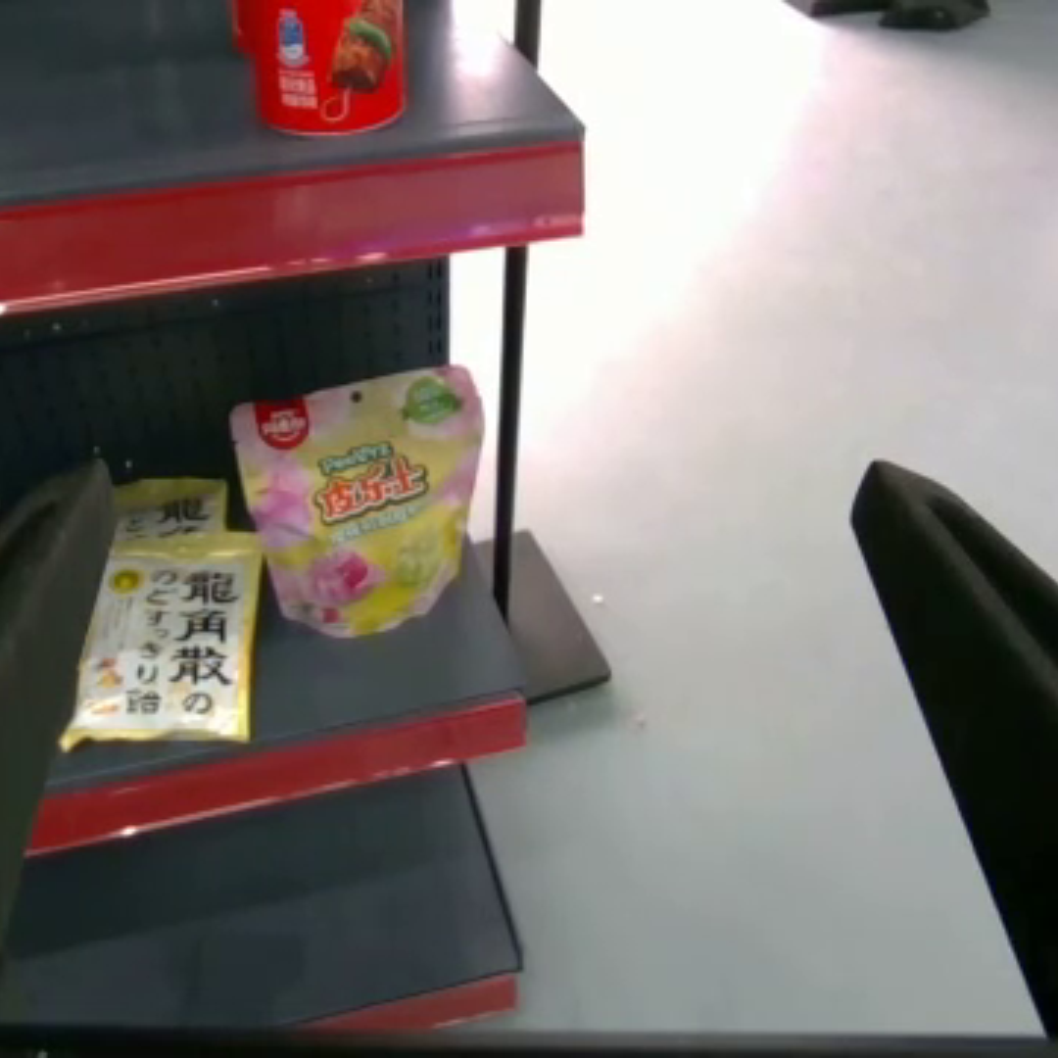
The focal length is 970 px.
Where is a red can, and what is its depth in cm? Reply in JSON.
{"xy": [327, 42], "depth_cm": 38.4}
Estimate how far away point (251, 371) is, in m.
0.841
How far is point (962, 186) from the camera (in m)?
2.458
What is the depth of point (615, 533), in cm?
161.7
